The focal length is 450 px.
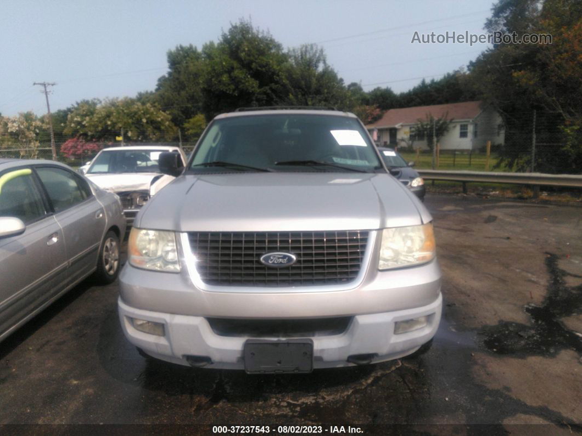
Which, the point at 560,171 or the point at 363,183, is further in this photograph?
the point at 560,171

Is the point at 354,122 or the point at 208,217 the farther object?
the point at 354,122

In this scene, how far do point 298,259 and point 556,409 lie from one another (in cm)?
185

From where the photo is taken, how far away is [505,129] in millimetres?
13289

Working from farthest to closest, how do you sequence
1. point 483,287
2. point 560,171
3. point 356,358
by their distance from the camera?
point 560,171, point 483,287, point 356,358

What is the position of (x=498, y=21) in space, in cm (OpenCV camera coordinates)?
(751, -710, 1617)

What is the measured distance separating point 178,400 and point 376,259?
1.54 m

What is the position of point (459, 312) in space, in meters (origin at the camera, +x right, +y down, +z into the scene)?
(1.60, 0.90, 4.25)

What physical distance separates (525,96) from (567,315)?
10321 millimetres

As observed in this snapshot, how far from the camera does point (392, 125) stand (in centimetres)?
4800

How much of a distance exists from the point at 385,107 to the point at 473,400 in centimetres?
6847

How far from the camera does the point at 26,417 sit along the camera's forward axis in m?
2.70

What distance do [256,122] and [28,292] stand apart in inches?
93.7

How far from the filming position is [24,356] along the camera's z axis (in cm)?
350

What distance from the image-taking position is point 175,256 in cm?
254

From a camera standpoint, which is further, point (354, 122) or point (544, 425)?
point (354, 122)

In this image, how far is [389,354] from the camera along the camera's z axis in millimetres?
2541

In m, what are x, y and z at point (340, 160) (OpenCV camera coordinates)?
(0.42, -0.48, 3.77)

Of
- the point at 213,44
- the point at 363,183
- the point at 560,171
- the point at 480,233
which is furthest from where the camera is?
the point at 213,44

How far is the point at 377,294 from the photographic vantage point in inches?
94.7

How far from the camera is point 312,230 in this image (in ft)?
7.99

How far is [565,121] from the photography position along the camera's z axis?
1167 cm

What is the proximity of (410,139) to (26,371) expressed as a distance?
42.1 m
